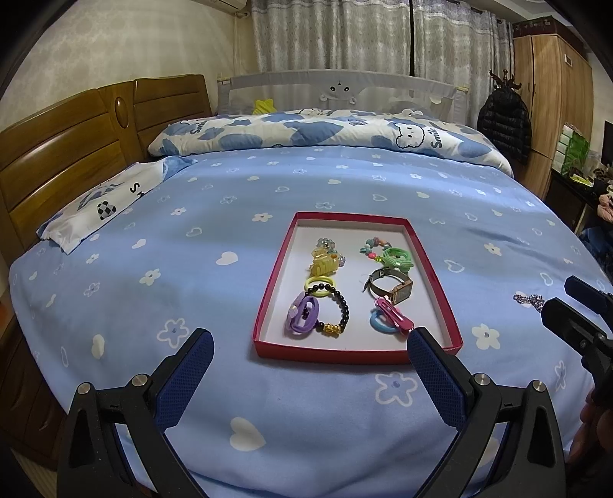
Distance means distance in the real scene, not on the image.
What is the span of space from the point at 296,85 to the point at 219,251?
62.71 inches

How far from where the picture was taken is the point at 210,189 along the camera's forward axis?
637 millimetres

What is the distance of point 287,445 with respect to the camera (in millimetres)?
152

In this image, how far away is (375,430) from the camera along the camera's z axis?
0.16 m

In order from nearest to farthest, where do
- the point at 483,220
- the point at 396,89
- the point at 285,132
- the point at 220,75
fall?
the point at 483,220
the point at 285,132
the point at 396,89
the point at 220,75

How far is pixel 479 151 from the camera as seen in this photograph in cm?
89.8

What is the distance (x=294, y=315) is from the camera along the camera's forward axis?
250mm

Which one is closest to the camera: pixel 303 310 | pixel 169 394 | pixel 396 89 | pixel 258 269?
pixel 169 394

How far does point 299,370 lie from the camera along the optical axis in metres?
0.21

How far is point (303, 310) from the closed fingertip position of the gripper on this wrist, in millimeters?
138

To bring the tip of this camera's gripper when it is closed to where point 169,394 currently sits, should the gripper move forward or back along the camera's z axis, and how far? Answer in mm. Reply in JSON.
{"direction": "back", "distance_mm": 69}

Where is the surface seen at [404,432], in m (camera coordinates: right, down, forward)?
(0.080, 0.145, 0.151)

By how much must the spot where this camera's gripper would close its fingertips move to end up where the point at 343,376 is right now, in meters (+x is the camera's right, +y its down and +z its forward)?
(0.032, 0.073, 0.072)

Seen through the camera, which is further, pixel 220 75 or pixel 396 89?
pixel 220 75

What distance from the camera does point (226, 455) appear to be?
0.14 metres

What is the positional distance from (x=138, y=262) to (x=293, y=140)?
874 mm

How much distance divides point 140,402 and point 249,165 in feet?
2.83

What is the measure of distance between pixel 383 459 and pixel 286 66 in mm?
2672

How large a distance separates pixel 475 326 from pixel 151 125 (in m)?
1.61

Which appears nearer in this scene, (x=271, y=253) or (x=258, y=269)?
(x=258, y=269)

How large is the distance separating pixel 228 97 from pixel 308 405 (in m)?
2.05

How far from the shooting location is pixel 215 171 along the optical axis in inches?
30.33

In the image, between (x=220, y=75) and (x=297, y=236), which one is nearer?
(x=297, y=236)

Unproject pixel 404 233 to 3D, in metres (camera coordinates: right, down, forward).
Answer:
(0.176, -0.054, 0.415)

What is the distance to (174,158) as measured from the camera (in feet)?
2.72

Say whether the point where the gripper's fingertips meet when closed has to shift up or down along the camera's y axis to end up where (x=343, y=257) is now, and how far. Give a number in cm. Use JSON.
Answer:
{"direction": "up", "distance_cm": 4.3}

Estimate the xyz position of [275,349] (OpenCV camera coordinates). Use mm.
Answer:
(-33, 83, 213)
